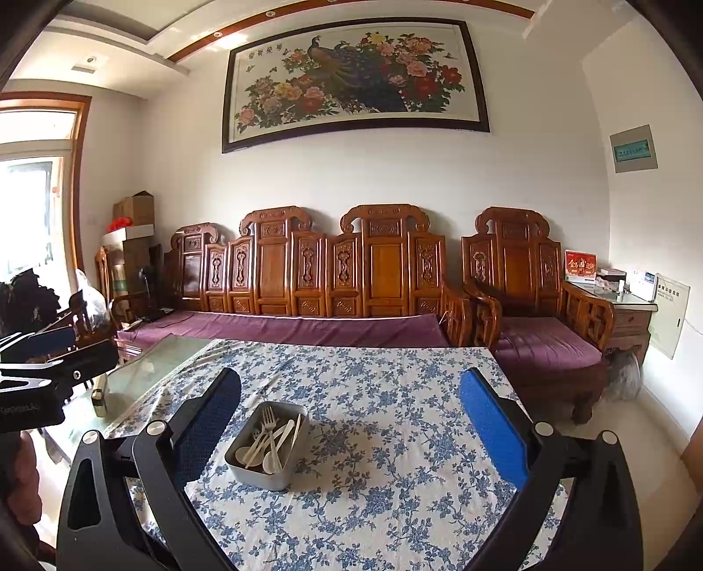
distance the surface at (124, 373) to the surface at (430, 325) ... 141.0 centimeters
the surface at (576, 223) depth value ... 129.8 centimeters
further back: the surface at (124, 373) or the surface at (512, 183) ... the surface at (512, 183)
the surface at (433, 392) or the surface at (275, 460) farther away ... the surface at (433, 392)
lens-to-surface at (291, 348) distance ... 95.7 centimeters
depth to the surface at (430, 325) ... 134.6 centimeters
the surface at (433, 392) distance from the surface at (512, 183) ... 141.2 centimeters
